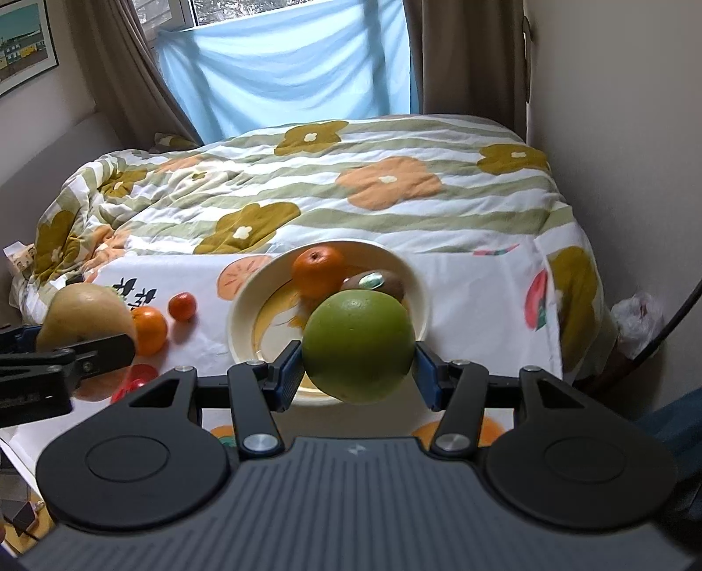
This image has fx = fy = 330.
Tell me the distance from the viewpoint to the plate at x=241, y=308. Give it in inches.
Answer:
13.0
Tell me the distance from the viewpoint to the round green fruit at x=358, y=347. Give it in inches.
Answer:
4.6
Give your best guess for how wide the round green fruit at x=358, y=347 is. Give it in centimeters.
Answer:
4.4
